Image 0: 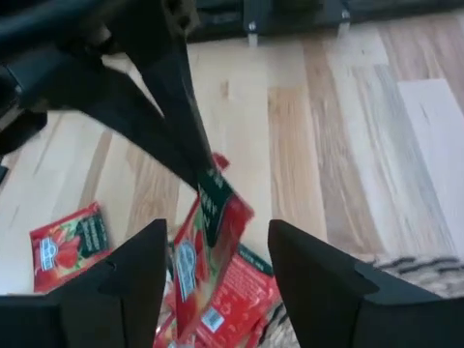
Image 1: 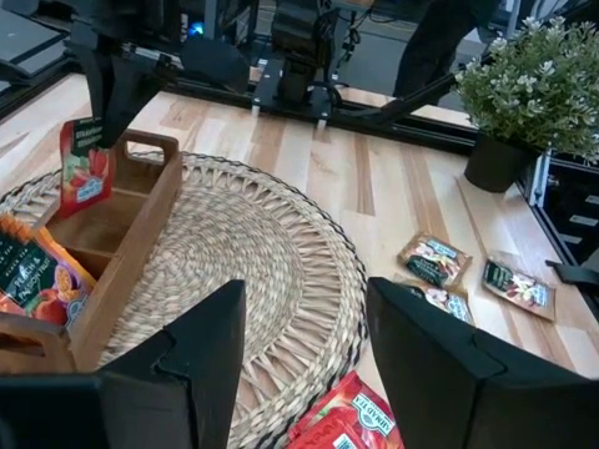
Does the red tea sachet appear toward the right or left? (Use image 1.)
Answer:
Left
